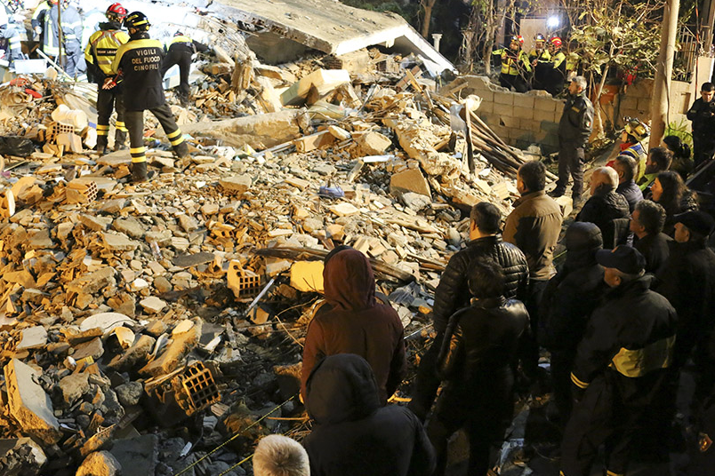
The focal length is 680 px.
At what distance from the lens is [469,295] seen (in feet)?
13.1

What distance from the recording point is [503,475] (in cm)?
431

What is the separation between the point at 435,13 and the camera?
21835 mm

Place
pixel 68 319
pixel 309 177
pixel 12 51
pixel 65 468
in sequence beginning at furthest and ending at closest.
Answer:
pixel 12 51 → pixel 309 177 → pixel 68 319 → pixel 65 468

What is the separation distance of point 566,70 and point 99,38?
27.1 ft

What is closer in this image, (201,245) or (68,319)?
(68,319)

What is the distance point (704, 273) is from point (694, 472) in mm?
1640

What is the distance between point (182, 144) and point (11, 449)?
15.3ft

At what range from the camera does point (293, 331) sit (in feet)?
18.2

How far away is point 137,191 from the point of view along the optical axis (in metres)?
7.25

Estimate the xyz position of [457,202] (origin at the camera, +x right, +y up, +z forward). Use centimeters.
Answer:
(123, 43, 847)

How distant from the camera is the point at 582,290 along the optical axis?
390cm

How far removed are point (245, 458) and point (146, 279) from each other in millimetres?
2286

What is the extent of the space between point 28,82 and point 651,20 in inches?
435

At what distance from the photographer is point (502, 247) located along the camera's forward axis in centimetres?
390

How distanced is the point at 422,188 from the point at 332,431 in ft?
20.3

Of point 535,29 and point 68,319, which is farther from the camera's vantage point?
point 535,29

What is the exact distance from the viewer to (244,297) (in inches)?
231

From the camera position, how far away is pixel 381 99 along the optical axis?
35.2ft

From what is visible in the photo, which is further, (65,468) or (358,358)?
(65,468)

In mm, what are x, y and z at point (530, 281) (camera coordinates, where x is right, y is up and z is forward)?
(1215, -309, 4868)

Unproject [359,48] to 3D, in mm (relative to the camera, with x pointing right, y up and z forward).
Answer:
(40, 3696, 13289)

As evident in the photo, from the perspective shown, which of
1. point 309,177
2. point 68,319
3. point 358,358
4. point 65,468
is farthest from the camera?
point 309,177
